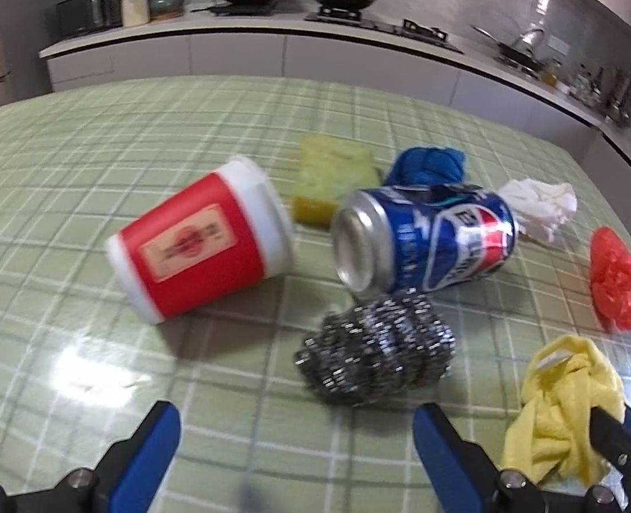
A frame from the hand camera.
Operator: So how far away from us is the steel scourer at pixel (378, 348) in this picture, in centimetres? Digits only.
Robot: 13.6
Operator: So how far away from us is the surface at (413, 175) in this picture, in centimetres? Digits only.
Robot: 24.8
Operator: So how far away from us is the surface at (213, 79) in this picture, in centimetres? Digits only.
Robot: 44.1
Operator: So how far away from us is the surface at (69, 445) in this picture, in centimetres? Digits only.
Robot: 11.6
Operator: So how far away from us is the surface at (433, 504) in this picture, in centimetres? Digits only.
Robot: 12.3
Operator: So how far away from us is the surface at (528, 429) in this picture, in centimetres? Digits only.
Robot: 12.6
